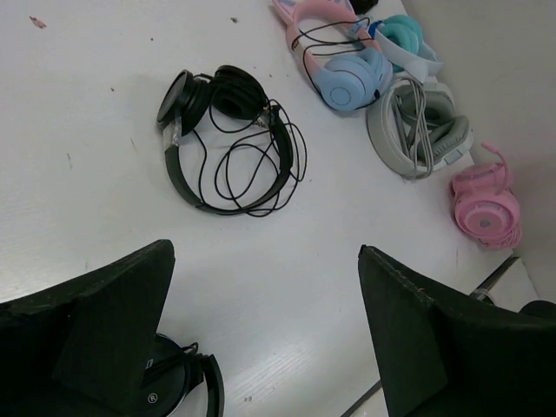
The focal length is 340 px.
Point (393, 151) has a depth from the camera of 0.573 meters.
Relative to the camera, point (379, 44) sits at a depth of 0.621 meters.
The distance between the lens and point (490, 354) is 0.058 meters.
